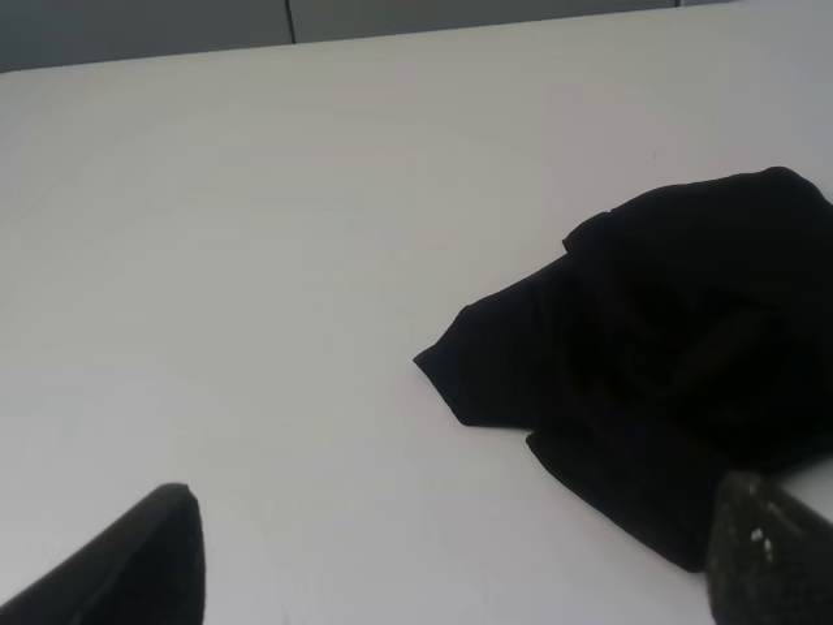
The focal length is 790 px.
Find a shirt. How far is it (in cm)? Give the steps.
Location: (664, 378)
Opposite edges: (573, 231), (783, 469)
Span in the image = sqrt((783 - 573)**2 + (469 - 231)**2) = 317 px
True span ~ 15.9 cm
Depth = focal length * true span / span in the image = 790 * 15.9 / 317 = 39.6 cm
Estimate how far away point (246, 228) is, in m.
0.535
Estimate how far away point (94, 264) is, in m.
0.516
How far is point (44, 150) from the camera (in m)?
0.589
